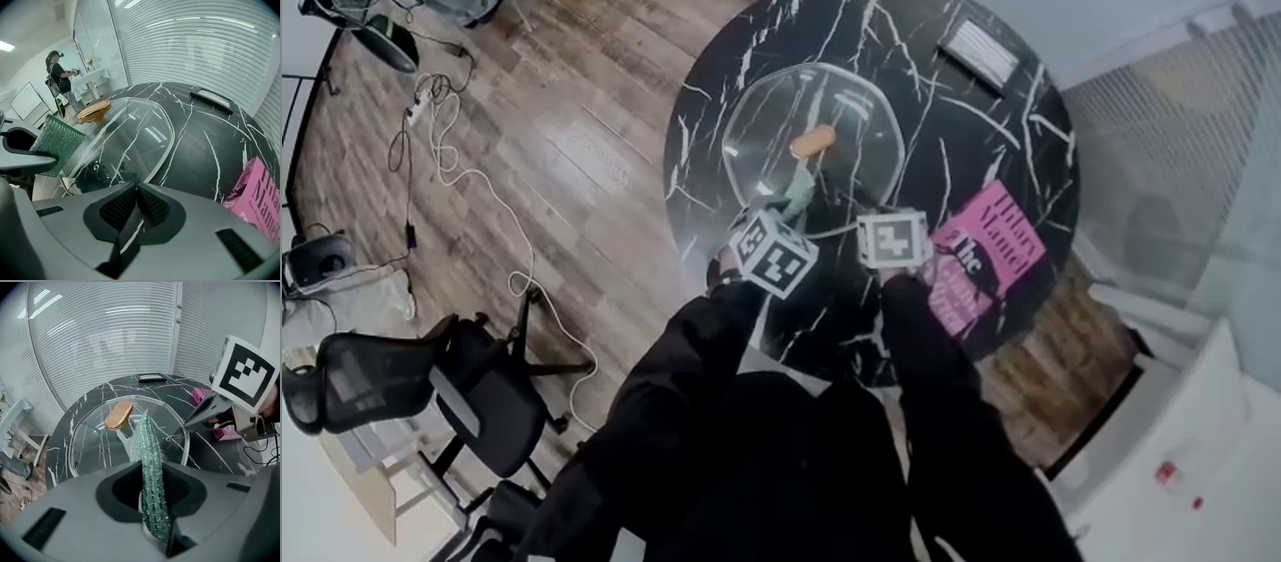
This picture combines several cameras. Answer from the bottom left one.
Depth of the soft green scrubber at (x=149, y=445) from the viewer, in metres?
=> 0.100 metres
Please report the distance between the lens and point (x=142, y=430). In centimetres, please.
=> 10.9 centimetres
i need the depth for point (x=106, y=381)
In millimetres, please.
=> 595 millimetres
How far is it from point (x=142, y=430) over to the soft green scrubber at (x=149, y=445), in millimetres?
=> 22 millimetres
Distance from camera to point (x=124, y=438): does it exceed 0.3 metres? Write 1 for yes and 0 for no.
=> 0
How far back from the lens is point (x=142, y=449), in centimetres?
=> 9.9 centimetres
